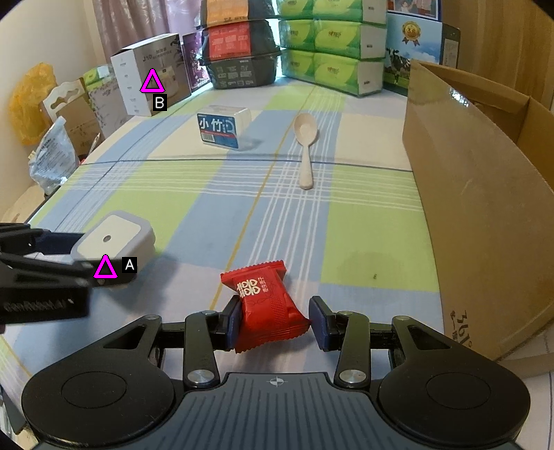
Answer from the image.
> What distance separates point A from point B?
0.527 meters
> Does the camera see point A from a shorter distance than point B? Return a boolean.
true
